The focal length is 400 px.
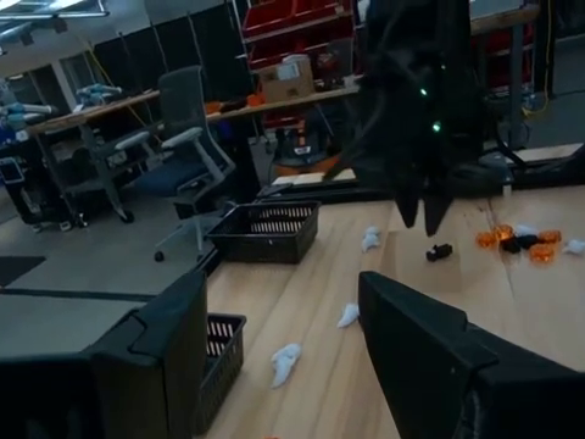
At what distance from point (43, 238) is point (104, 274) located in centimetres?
149.3

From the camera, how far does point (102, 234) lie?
3324mm

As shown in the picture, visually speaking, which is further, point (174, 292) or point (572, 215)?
point (572, 215)

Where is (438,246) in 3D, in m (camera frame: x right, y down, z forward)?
(0.185, 0.035, 0.513)

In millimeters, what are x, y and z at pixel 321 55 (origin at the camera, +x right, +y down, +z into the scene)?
(190, -1109, 2689)

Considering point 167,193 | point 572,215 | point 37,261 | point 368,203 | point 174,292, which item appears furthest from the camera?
point 37,261

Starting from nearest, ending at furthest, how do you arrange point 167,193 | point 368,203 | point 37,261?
point 368,203 < point 167,193 < point 37,261

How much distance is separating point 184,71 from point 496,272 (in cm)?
243.9

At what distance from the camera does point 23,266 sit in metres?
3.063

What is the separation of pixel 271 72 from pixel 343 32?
1.036 m

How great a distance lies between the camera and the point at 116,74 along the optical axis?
191.78 inches

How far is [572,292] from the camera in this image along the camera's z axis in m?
0.402

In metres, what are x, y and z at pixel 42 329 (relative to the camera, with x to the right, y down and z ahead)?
(-1.417, 0.624, 2.127)

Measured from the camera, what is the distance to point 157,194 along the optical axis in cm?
239.7

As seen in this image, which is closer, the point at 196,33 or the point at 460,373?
the point at 460,373

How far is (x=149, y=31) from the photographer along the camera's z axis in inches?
179.05

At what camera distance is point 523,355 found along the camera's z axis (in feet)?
0.219

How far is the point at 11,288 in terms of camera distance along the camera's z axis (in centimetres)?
271.5

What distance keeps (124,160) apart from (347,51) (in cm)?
216.7

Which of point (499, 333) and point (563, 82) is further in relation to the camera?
point (563, 82)

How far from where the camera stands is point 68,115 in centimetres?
332.6

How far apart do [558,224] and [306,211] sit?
33.4 cm

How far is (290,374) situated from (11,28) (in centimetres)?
623.9
